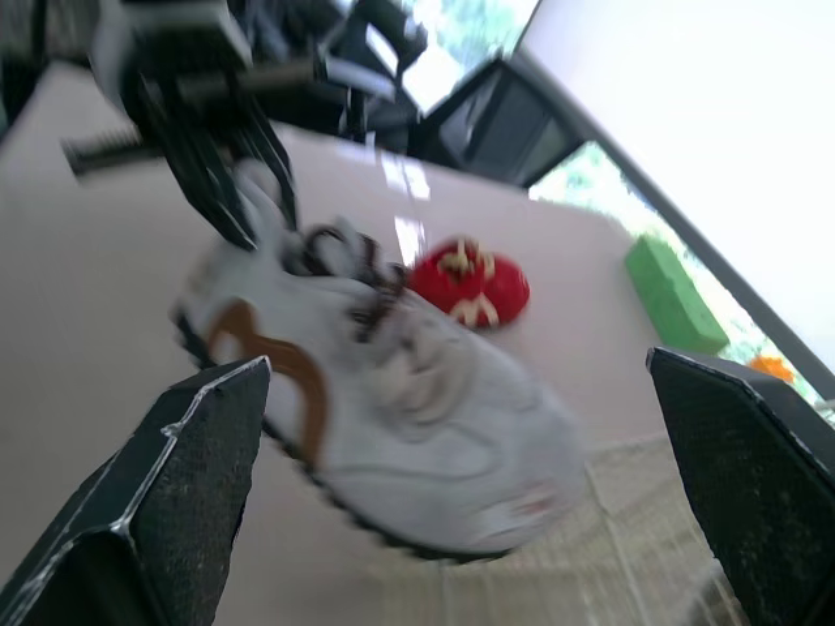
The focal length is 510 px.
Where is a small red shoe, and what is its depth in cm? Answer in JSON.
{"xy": [479, 287], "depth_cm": 43.3}
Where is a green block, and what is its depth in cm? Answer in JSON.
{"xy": [685, 325], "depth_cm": 57.3}
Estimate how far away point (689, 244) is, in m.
0.877
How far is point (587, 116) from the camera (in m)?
1.097
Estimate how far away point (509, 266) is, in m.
0.469
